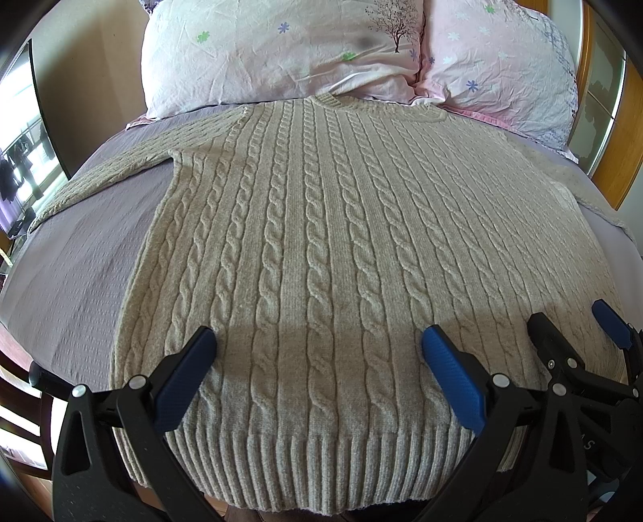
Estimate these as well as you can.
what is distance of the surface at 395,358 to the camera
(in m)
Close to 0.106 m.
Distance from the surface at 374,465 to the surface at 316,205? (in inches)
It comes to 6.2 in.
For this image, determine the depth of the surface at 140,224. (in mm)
The surface at 140,224 sits about 166 mm away.
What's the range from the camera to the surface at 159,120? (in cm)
34.3 cm or so.
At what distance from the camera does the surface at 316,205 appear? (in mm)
168 mm from the camera.
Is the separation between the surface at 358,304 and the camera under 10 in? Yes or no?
Yes
